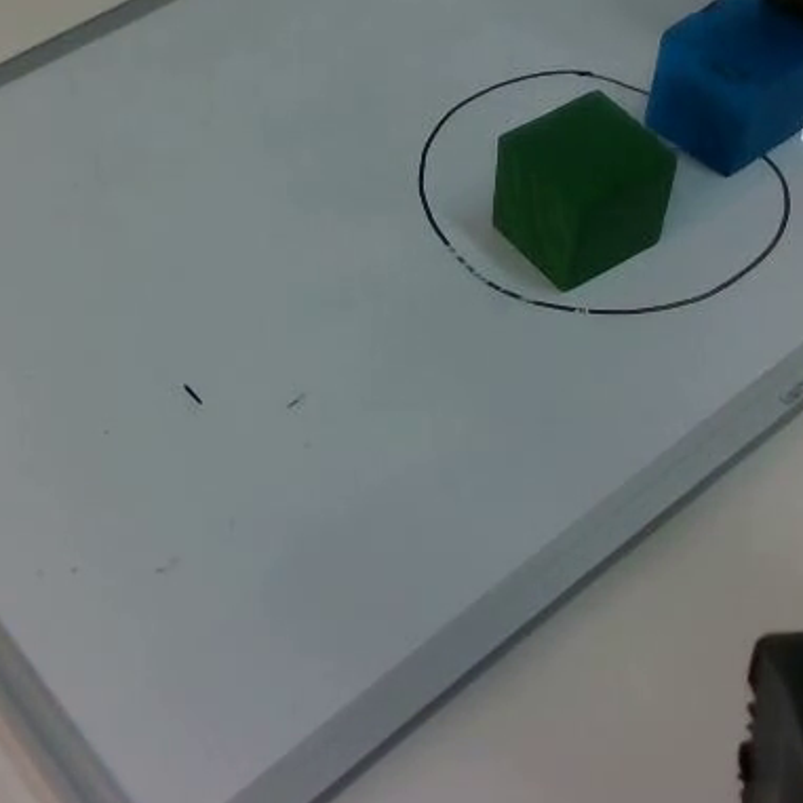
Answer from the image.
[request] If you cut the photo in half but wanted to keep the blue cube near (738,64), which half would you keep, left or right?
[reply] Right
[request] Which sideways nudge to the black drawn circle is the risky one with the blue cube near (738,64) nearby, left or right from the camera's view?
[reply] Right
